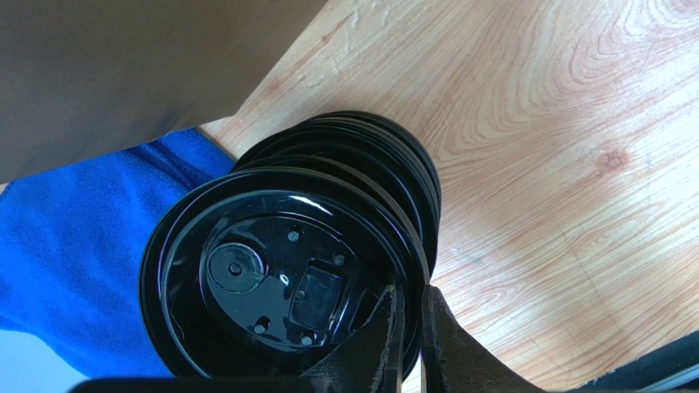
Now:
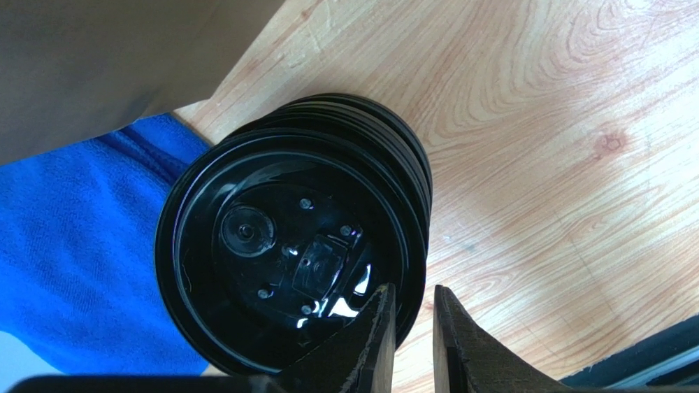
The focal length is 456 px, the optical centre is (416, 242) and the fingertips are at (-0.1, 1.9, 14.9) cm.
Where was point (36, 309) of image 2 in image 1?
[63, 311]
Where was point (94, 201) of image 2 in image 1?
[123, 209]
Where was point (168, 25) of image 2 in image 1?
[204, 47]
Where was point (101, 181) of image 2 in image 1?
[130, 190]
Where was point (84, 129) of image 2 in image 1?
[122, 139]
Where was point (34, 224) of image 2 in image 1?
[67, 230]
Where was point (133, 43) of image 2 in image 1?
[172, 62]
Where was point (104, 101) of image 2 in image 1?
[143, 114]
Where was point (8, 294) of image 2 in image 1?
[37, 296]
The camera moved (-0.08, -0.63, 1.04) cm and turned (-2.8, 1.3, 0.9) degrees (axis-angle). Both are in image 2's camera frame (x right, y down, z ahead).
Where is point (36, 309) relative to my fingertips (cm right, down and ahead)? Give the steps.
In image 1: (63, 311)
Lens distortion: small
Without the rotation = (63, 311) rotated by (2.8, -1.3, -0.9) degrees = (50, 295)
Shift in x = 50 - 36 = 14 px
Pixels from centre = 50 - 416 = -366 px
Depth = (focal length * move right - pixels from centre * move ahead) / shift = (456 * (-0.08) - (-366) * 1.04) / 14 = (-36.48 - (-380.64)) / 14 = 344.16 / 14 = 24.6 cm
Right of the camera ~ -20.8 cm
Down from the camera ~ 3.7 cm
Offset = (right, down, depth) - fingertips = (-20.8, 3.7, 24.6) - (-0.1, 1.9, 14.9) = (-20.7, 1.8, 9.7) cm
If I closed now, would that point be between the fingertips? no
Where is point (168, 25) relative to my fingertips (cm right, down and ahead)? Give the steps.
In image 1: (204, 47)
Lens distortion: small
Without the rotation = (204, 47) rotated by (2.8, -1.3, -0.9) degrees = (183, 21)
Shift in x = 183 - 168 = 15 px
Pixels from centre = 183 - 416 = -233 px
Depth = (focal length * move right - pixels from centre * move ahead) / shift = (456 * (-0.08) - (-233) * 1.04) / 15 = (-36.48 - (-242.32)) / 15 = 205.84 / 15 = 13.7 cm
Right of the camera ~ -7.6 cm
Down from the camera ~ -6.6 cm
Offset = (right, down, depth) - fingertips = (-7.6, -6.6, 13.7) - (-0.1, 1.9, 14.9) = (-7.5, -8.5, -1.2) cm
If I closed now, would that point be between the fingertips? no
